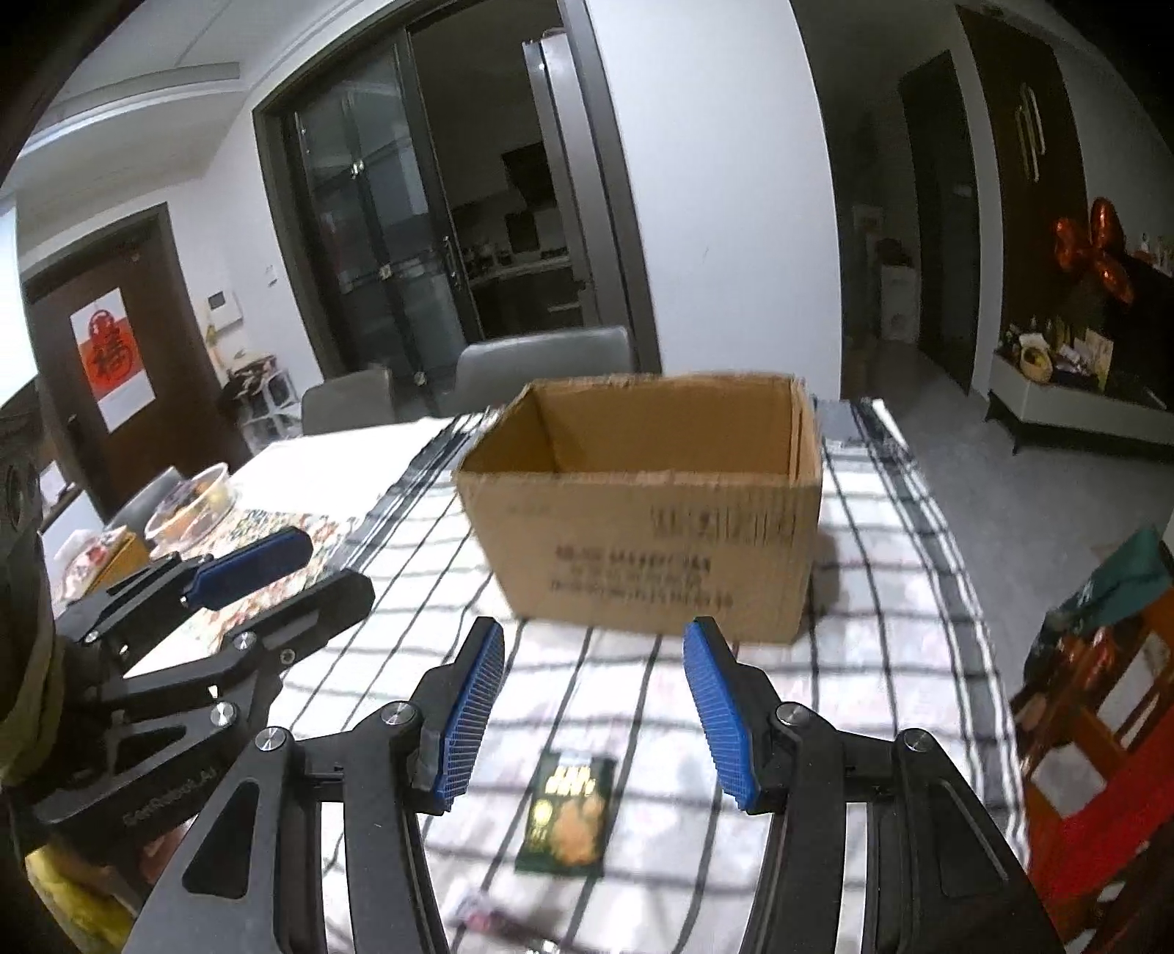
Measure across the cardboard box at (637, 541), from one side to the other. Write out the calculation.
Actual size ≈ 20.7 cm
Edge pixels: (637, 375), (637, 633)
Size in the image = 633 − 375 = 258 px
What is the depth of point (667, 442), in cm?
38.9
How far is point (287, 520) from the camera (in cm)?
63.7
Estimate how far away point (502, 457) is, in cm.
35.6
